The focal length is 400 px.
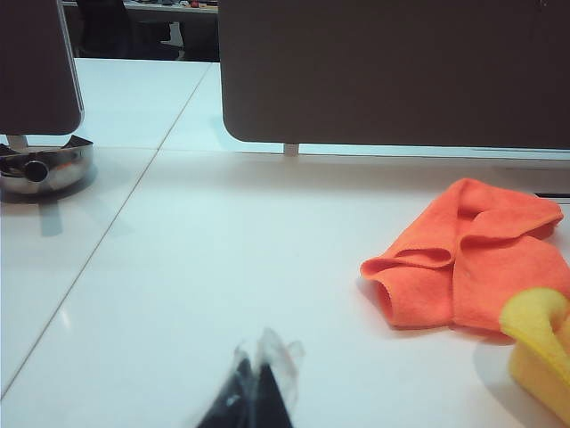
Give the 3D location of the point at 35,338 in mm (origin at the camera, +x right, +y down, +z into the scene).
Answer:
(-187, 90, 295)

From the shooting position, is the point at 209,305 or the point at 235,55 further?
the point at 235,55

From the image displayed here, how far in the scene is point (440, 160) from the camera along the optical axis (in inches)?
24.81

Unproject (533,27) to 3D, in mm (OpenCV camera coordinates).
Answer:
(322, -252, 543)

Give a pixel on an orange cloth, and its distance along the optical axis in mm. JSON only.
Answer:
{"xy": [468, 254], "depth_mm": 372}

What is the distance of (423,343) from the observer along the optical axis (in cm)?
30.6

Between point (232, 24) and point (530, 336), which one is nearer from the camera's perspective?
point (530, 336)

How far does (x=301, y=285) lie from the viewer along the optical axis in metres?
0.358

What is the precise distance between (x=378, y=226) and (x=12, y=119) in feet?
1.688

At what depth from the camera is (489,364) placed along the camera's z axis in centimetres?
29.2

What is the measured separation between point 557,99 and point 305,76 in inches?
14.80

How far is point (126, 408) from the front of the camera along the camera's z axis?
9.86 inches

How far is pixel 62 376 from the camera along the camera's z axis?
269 millimetres

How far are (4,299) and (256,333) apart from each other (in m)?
0.209

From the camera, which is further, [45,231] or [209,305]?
[45,231]

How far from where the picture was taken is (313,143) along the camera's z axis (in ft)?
2.004

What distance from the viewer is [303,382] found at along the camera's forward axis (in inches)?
10.71

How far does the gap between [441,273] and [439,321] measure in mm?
44
